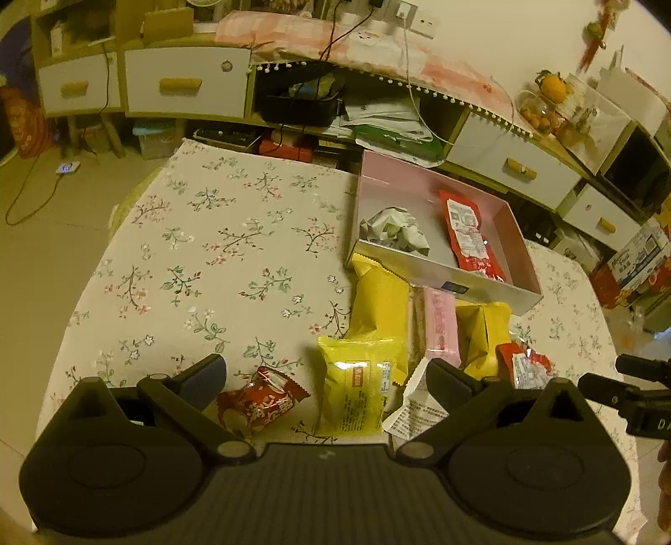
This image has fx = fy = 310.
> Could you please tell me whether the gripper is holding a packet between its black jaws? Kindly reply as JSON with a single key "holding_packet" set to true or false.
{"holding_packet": false}
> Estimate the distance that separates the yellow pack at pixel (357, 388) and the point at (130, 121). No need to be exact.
About 1025 mm.
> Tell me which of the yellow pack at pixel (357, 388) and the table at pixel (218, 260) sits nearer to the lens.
The yellow pack.
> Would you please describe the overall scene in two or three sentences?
A black gripper reaches over a table covered with a cream floral cloth, where several colourful snack-like packets lie beside a box. Behind the table is a curved counter with pale drawers and a cluttered shelf of papers. Another dark mechanical part is visible at the right edge.
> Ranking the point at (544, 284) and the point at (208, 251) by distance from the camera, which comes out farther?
The point at (544, 284).
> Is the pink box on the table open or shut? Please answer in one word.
Open
